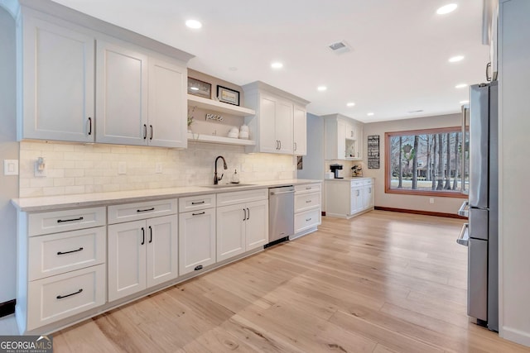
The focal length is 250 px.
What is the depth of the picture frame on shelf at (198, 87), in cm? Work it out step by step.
Endpoints: (187, 84), (211, 91)
Actual size ≈ 32.5 cm
Size in the image = √((211 - 187)² + (91 - 84)²) = 25 px
Depth = focal length × actual size / size in the image = 250 × 32.5 / 25 = 325.0 cm
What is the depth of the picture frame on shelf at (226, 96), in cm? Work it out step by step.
Endpoints: (216, 92), (240, 99)
Actual size ≈ 35.6 cm
Size in the image = √((240 - 216)² + (99 - 92)²) = 25 px
Depth = focal length × actual size / size in the image = 250 × 35.6 / 25 = 356.0 cm
